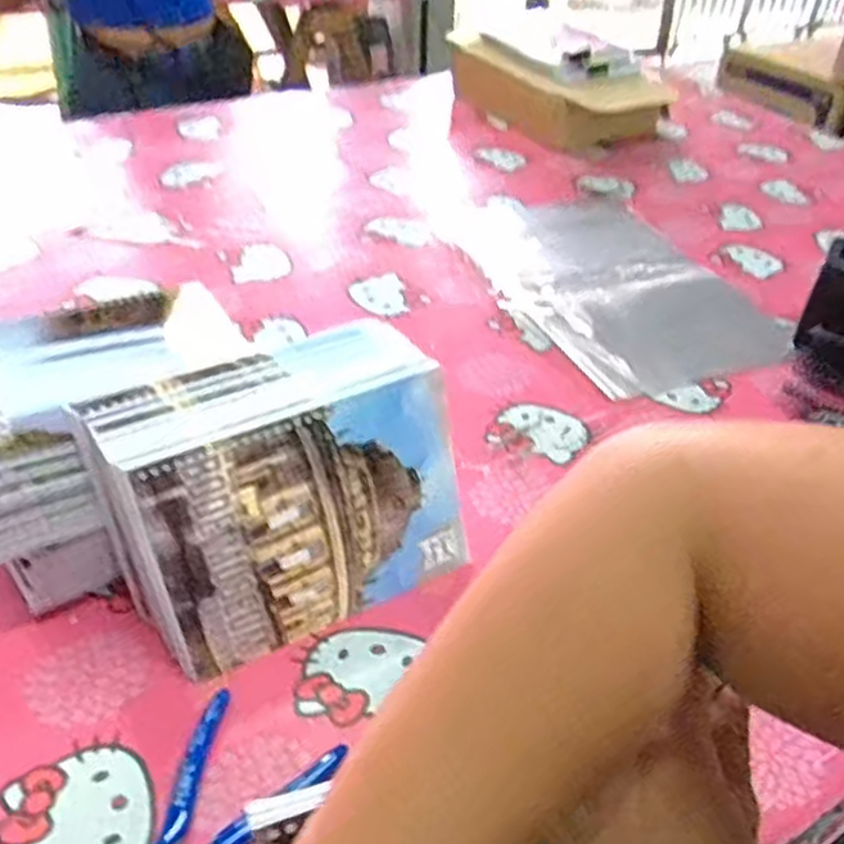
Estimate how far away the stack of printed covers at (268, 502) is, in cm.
50.8
